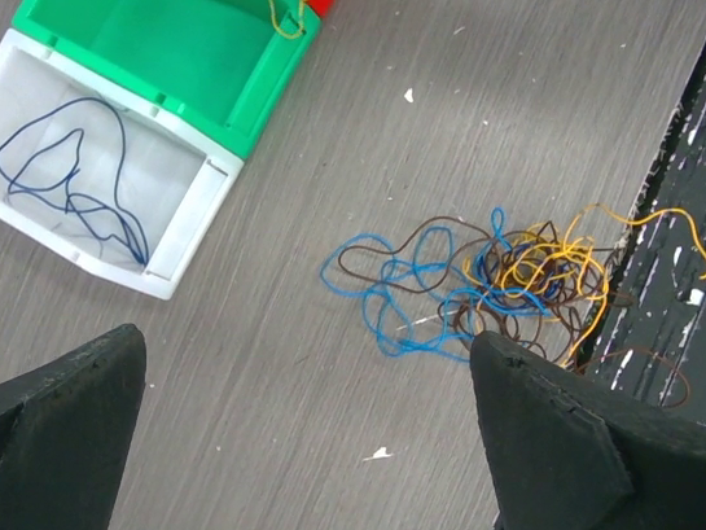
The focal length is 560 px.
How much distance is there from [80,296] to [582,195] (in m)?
0.406

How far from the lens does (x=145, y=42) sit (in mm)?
450

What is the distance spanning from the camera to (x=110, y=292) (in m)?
0.442

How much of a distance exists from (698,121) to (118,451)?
1.557 ft

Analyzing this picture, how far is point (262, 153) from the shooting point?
0.446 metres

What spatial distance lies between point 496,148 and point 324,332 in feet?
0.644

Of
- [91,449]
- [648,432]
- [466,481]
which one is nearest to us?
[648,432]

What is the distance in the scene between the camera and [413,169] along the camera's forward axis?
0.444 meters

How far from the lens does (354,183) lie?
0.444 metres

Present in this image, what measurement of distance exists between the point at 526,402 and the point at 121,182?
0.411 m

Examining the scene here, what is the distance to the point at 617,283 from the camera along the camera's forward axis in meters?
0.440

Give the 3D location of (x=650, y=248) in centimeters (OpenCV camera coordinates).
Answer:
(22.5, -1.3, 44.0)

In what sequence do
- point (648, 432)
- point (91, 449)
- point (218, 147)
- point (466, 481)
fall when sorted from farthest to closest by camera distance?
point (466, 481), point (218, 147), point (91, 449), point (648, 432)

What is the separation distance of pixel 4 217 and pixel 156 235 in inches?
4.33

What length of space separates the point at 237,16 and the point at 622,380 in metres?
0.415

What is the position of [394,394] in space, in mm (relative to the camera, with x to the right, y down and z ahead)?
(31, 100, 437)

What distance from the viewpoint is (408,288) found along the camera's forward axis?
17.29 inches

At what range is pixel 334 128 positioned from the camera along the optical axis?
44.7cm

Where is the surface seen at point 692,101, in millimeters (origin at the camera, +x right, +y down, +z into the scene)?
(260, -126, 448)

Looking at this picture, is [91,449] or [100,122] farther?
[100,122]

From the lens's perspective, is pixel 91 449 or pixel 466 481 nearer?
pixel 91 449

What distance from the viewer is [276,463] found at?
43.5 centimetres

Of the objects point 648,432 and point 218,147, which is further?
point 218,147
